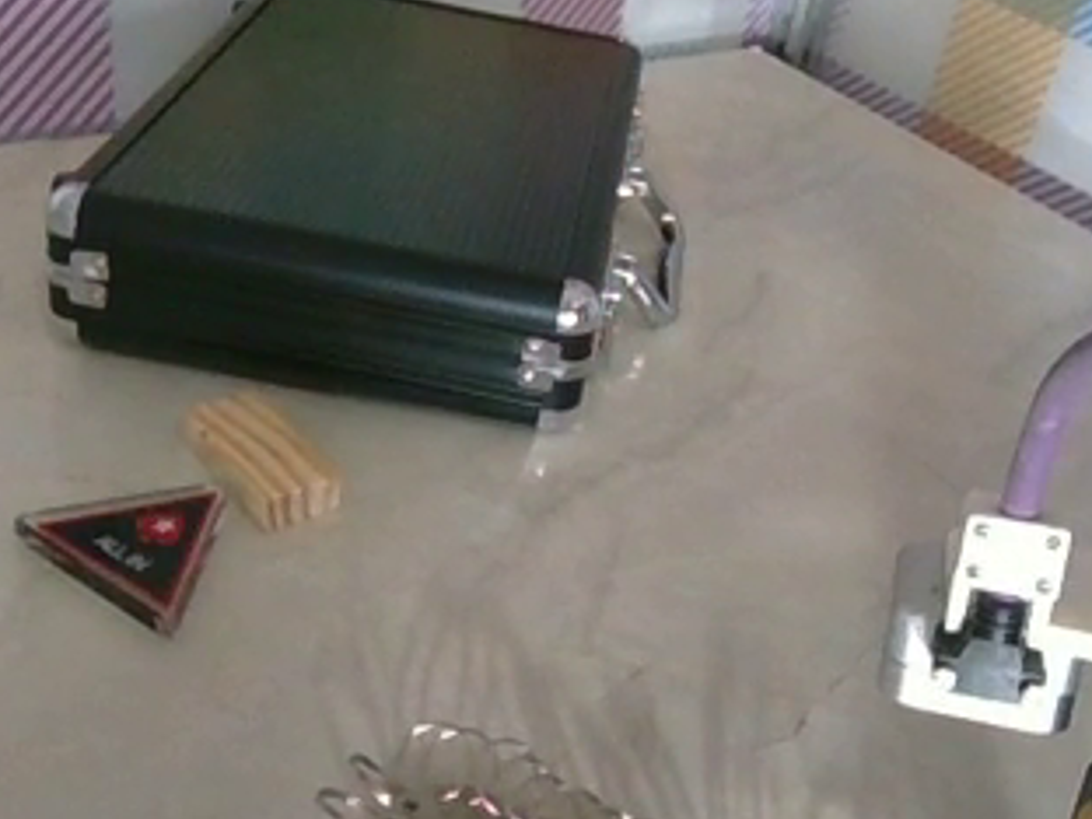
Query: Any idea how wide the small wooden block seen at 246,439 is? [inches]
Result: 1.2 in.
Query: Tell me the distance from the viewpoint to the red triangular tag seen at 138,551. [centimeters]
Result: 43.4 cm.
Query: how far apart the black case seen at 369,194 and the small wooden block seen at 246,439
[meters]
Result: 0.114 m.
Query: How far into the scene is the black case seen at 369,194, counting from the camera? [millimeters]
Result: 540 mm.
